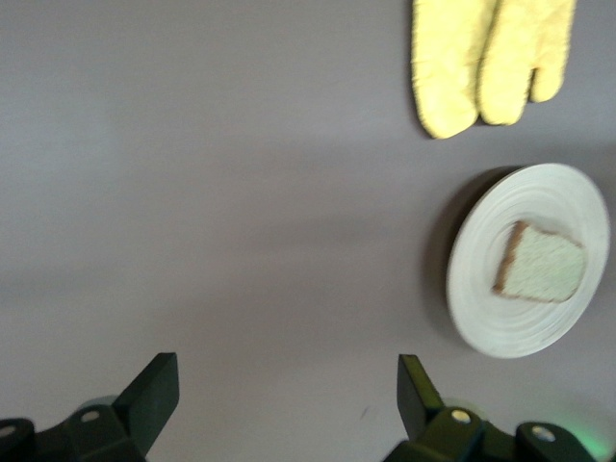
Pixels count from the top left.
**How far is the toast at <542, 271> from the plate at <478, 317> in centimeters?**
13.2 cm

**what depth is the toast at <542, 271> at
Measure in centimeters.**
59.1 cm

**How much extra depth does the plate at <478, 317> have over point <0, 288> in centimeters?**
19.7 cm

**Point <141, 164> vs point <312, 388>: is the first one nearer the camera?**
yep

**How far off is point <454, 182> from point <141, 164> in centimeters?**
40.4 cm

